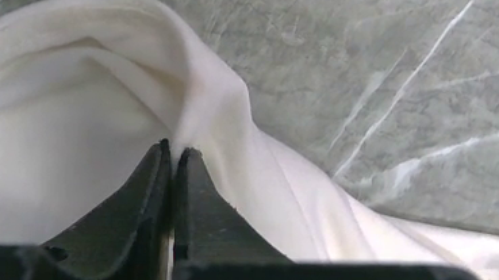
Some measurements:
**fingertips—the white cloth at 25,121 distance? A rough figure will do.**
5 cm

